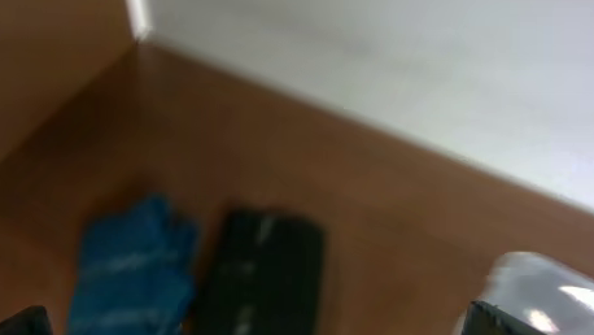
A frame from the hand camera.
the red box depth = not in this picture
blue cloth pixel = (126, 300)
